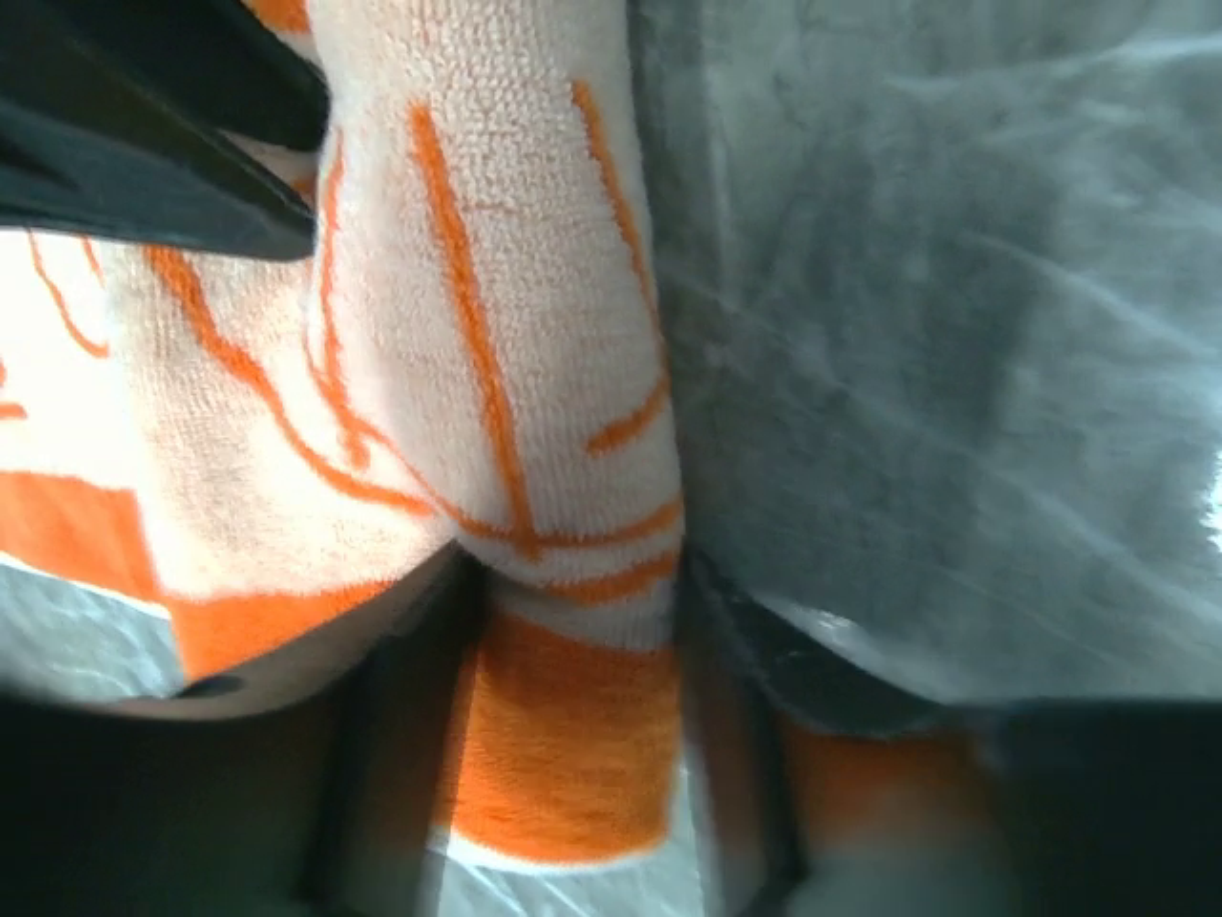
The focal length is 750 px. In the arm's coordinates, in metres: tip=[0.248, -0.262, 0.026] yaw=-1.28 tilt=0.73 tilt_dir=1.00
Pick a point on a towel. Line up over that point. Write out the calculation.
Towel: pixel (243, 440)
Going straight down, the gripper lands at: (578, 552)
Gap right in the picture ≈ -0.068 m
Gap up in the picture ≈ 0.018 m
Picture right, in the arm's axes = (cos(yaw), sin(yaw)) = (cos(-1.28), sin(-1.28)) = (0.287, -0.958)
Picture up, in the arm's axes = (-sin(yaw), cos(yaw)) = (0.958, 0.287)
Move = gap right * picture right + gap up * picture up = -0.068 * (0.287, -0.958) + 0.018 * (0.958, 0.287) = (-0.002, 0.070) m
New position = tip + move = (0.248, -0.262) + (-0.002, 0.070) = (0.246, -0.192) m
Length of the move = sqrt((-0.002)^2 + 0.070^2) = 0.070 m
Lined up before the move (within 0.02 m)? 0.070 >= 0.02, so no
